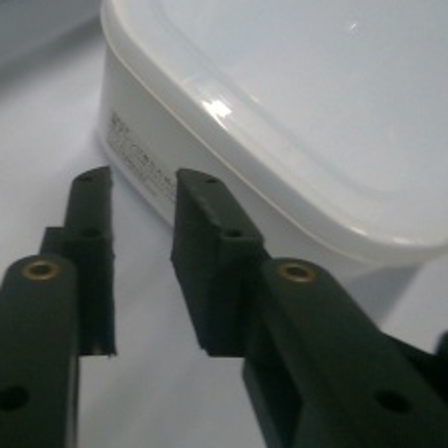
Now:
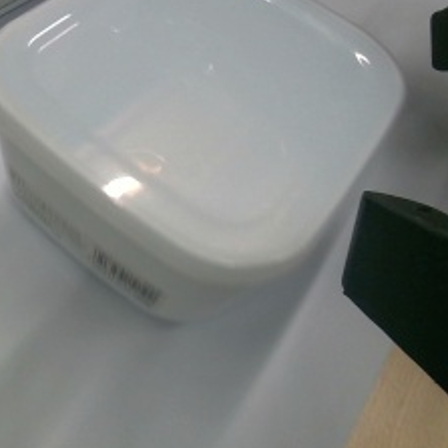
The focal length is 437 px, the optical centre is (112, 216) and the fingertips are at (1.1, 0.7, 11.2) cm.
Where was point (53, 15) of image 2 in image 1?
out of view
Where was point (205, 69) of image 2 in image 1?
[348, 27]
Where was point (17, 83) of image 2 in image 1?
[145, 13]
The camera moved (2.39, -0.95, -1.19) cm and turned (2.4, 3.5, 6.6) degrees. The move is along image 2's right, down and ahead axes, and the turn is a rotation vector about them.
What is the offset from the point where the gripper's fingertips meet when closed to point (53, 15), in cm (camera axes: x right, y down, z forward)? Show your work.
Same point in image 1: out of view, so can't triangulate
Depth by eye ≈ 13.9 cm
Right of the camera = (x - centre x) · depth / focal length = (53 - 112) · 13.9 / 437 = -1.9 cm
Down from the camera = (y - centre y) · depth / focal length = (15 - 216) · 13.9 / 437 = -6.4 cm
From the fingertips = (right, down, depth) - fingertips = (-1.9, -6.4, 13.9) - (1.1, 0.7, 11.2) = (-3.0, -7.1, 2.7) cm
Between the fingers? no
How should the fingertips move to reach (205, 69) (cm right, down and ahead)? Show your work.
Same point in image 1: (348, 27)
Lens distortion: small
Without the rotation = (348, 27) rotated by (-2.4, -3.5, -6.6) degrees = (290, 30)
Disparity in x = 290 - 205 = 85 px
Pixels from centre = 290 - 112 = 178 px
Depth = (focal length · move right - pixels from centre · move ahead) / disparity = (437 · 2.39 - 178 · (-1.19)) / 85 = (1044.43 - (-211.82)) / 85 = 1256.25 / 85 = 14.8 cm
Right of the camera = (x - centre x) · depth / focal length = (205 - 112) · 14.8 / 437 = 3.1 cm
Down from the camera = (y - centre y) · depth / focal length = (69 - 216) · 14.8 / 437 = -5.0 cm
From the fingertips = (right, down, depth) - fingertips = (3.1, -5.0, 14.8) - (1.1, 0.7, 11.2) = (2.0, -5.7, 3.6) cm
Between the fingers? no
